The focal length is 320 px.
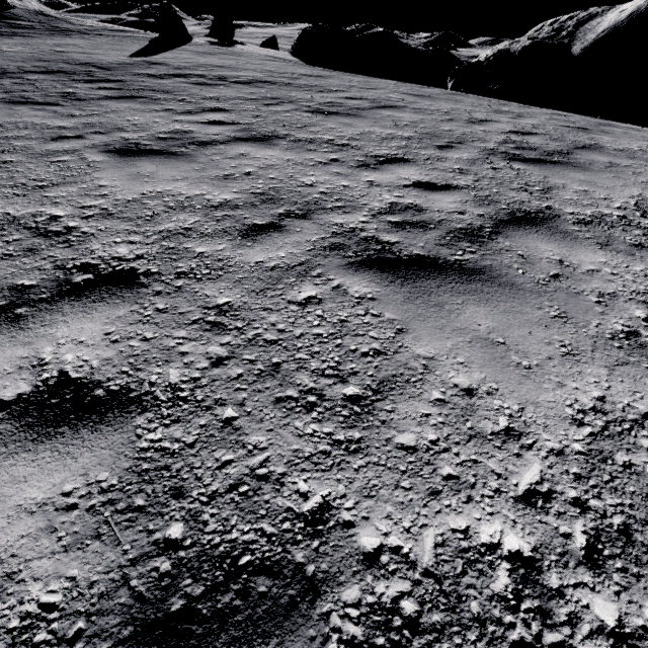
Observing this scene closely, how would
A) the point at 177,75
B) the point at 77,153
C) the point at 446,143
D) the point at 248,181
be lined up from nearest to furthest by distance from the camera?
the point at 248,181 < the point at 77,153 < the point at 446,143 < the point at 177,75

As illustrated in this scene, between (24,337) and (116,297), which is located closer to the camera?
(24,337)

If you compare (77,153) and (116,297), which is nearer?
(116,297)

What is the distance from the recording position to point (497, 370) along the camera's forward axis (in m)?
1.87

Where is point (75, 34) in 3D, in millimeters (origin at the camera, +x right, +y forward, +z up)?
(-11688, 15234, 13592)

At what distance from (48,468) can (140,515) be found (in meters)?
0.48

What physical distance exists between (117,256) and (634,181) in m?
6.50

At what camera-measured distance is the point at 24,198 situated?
3229 millimetres

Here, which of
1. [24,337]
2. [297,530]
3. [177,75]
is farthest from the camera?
[177,75]

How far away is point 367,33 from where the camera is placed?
697 inches

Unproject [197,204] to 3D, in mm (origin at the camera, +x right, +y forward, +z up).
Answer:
(-1291, 3318, 1229)

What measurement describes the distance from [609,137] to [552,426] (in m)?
8.50

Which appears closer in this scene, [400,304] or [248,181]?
[400,304]

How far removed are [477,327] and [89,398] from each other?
2.26 meters

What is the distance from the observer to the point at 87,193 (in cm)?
338

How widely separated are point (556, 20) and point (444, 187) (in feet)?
76.3

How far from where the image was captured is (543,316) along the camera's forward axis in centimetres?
224

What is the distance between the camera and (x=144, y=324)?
2.01 metres

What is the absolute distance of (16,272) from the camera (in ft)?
7.69

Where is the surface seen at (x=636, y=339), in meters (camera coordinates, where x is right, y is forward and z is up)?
(2.04, 2.11, -0.10)

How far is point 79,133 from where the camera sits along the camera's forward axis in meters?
4.96

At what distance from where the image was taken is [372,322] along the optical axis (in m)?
2.12

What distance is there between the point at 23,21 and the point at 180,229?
26.8 metres
